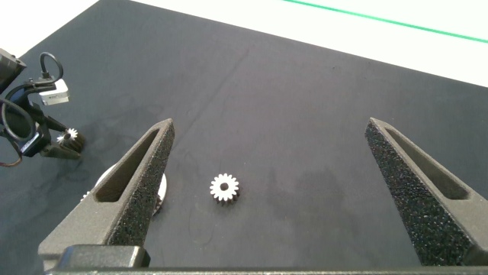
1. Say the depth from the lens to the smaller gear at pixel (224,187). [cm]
45.7
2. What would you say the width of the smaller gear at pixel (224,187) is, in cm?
4.9
